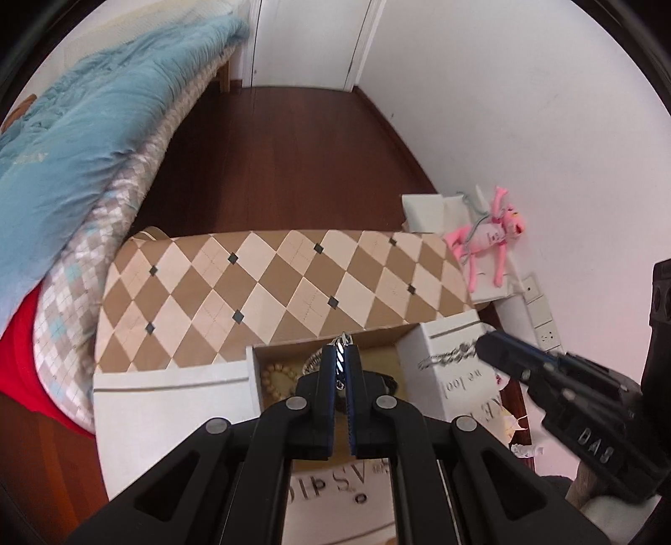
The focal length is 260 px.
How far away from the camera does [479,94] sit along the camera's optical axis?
2.319ft

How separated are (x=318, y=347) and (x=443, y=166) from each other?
1131 mm

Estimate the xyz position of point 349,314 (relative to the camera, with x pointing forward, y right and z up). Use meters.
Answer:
(0.328, 0.016, -0.038)

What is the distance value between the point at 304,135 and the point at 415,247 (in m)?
1.215

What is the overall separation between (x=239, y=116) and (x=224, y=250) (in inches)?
57.44

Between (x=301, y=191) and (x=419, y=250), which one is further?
(x=301, y=191)

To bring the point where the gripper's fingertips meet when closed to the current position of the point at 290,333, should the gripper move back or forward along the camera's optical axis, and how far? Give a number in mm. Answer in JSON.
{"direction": "forward", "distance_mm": 170}

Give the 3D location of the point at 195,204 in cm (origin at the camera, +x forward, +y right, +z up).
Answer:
(90.3, -58.0, 32.7)

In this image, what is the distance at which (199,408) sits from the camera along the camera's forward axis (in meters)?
0.233

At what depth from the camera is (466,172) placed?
91.2cm

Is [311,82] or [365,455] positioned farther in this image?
[311,82]

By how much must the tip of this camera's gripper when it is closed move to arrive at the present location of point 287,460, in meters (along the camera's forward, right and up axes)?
(-0.071, -0.014, -0.015)

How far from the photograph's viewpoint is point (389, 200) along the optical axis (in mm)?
1153

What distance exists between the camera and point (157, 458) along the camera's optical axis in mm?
187

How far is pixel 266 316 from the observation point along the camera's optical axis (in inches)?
11.94

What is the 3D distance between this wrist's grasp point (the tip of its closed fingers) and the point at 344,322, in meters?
0.193

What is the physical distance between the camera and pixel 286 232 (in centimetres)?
36.7

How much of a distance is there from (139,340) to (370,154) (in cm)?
140.1

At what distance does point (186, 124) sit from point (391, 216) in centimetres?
135.1

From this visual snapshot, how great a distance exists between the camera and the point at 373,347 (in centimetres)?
31.1

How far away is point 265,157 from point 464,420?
130.5 centimetres

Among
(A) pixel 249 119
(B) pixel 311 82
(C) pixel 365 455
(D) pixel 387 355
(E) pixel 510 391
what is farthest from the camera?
(B) pixel 311 82

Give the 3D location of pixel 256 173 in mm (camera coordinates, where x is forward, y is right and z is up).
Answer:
(1050, -365, 503)

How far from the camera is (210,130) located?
1.158m

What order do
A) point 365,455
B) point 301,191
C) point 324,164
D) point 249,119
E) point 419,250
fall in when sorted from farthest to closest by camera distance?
point 249,119, point 324,164, point 301,191, point 419,250, point 365,455

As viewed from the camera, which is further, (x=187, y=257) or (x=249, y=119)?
(x=249, y=119)

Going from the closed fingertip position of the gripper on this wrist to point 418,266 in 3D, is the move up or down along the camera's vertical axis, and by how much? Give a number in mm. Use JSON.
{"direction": "up", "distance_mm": 63}
